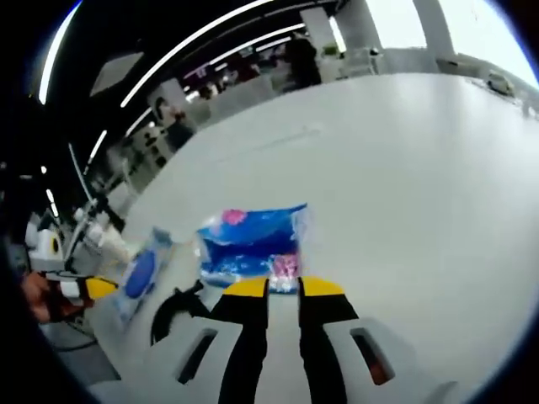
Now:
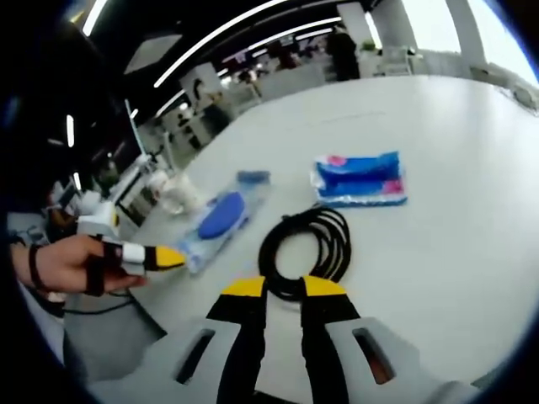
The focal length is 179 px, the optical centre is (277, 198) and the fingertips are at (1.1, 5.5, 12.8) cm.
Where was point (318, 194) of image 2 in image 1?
[202, 268]
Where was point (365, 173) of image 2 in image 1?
[251, 245]
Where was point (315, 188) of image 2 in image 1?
[200, 259]
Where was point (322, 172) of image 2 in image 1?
[207, 241]
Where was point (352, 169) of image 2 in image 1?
[235, 240]
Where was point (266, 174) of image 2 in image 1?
[167, 235]
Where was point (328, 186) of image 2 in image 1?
[213, 258]
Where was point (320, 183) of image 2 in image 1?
[205, 254]
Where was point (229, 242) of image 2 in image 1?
[142, 305]
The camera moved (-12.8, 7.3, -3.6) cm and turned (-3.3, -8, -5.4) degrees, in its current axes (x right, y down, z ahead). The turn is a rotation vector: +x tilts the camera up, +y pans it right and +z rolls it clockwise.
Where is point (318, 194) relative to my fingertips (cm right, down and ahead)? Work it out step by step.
Same point in image 1: (202, 268)
Lens distortion: too large to triangulate
Estimated depth ≈ 24.5 cm
Right of the camera ≈ 5.8 cm
Down from the camera ≈ -0.6 cm
From the fingertips = (right, down, depth) - fingertips = (5.8, -0.6, 24.5) - (1.1, 5.5, 12.8) = (4.7, -6.1, 11.7) cm
If I closed now, would that point be between the fingertips? no
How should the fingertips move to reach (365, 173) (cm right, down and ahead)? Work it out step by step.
Same point in image 1: (251, 245)
Lens distortion: too large to triangulate
Estimated depth ≈ 22.5 cm
Right of the camera ≈ 12.1 cm
Down from the camera ≈ -3.4 cm
From the fingertips = (right, down, depth) - fingertips = (12.1, -3.4, 22.5) - (1.1, 5.5, 12.8) = (11.0, -8.9, 9.7) cm
If I closed now, would that point be between the fingertips? no
